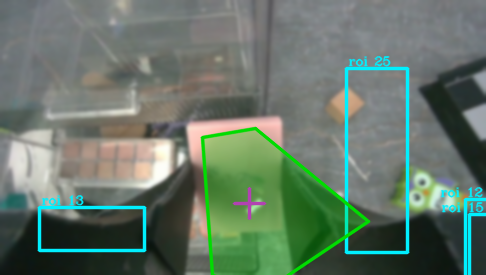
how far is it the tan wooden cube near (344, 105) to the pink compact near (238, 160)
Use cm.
21.0
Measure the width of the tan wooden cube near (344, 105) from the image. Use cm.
3.9
